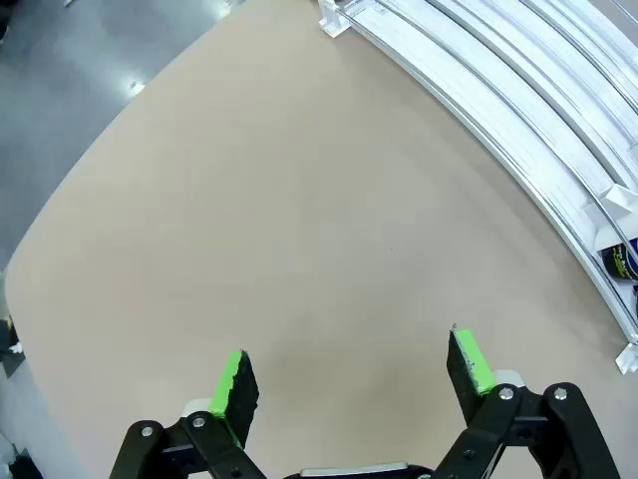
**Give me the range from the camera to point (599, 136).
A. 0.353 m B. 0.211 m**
B.

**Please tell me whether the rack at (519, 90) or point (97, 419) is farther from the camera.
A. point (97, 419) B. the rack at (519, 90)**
A.

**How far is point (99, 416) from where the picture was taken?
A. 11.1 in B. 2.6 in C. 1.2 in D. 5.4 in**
A.

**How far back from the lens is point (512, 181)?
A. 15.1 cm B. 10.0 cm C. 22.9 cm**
C.

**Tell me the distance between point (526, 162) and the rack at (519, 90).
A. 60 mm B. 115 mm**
A.

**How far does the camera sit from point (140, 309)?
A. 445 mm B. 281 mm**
B.

